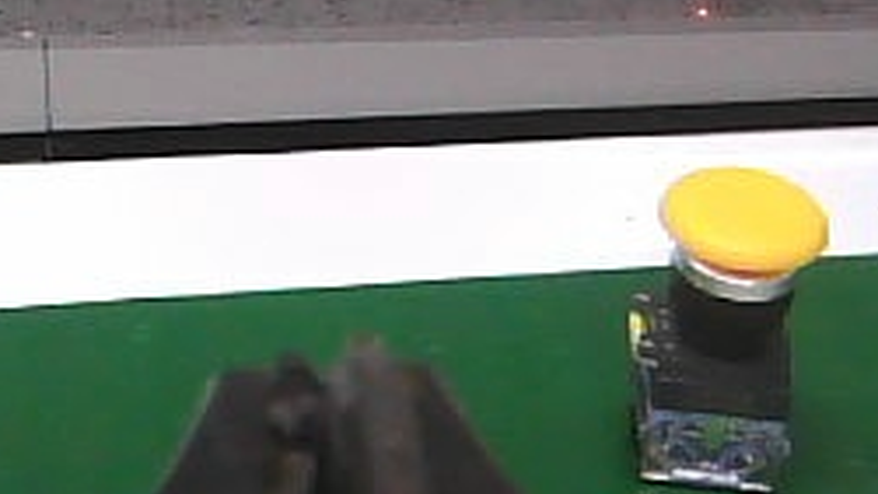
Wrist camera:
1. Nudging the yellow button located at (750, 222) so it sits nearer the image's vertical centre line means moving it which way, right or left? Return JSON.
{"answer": "left"}
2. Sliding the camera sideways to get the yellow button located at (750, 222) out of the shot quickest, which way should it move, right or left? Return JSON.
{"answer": "left"}
